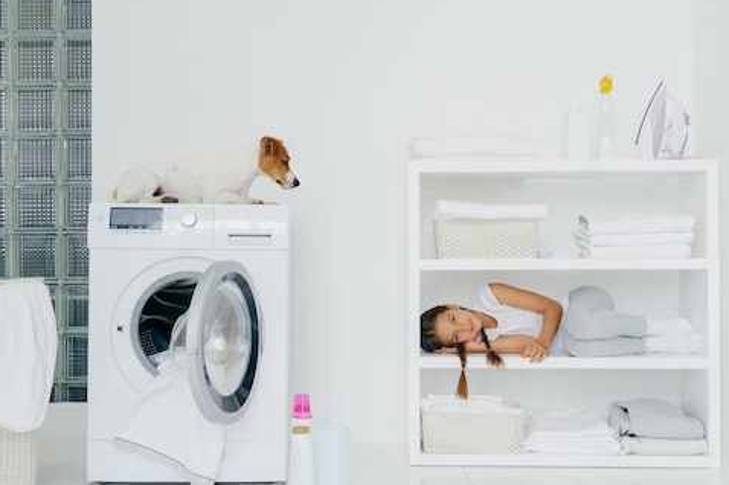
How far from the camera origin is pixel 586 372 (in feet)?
10.3

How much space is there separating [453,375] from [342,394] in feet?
1.32

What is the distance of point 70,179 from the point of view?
348 cm

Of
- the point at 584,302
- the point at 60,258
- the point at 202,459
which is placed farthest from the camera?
the point at 60,258

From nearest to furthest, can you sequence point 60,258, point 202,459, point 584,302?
point 202,459
point 584,302
point 60,258

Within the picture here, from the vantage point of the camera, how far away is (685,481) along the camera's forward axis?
8.38 feet

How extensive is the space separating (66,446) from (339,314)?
1068 mm

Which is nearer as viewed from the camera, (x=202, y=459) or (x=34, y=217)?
(x=202, y=459)

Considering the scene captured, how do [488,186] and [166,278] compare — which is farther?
[488,186]

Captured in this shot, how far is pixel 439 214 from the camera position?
9.20ft

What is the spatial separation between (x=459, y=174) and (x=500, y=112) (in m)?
0.41

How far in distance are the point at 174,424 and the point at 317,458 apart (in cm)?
40

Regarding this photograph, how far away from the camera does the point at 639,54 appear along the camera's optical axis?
321 cm

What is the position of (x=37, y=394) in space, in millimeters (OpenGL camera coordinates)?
(-832, -386, -2252)

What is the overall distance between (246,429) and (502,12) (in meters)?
1.73

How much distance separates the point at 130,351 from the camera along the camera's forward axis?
96.9 inches

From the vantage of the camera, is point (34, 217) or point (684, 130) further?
point (34, 217)

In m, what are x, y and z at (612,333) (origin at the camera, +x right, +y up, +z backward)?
(0.76, -0.28, -2.78)

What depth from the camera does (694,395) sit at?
2923 millimetres

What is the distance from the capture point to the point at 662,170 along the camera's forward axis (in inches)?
112

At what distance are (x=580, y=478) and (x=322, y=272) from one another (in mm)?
1126

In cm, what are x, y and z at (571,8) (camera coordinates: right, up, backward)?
(73, 82, -322)

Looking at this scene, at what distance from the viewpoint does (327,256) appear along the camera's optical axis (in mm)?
3179
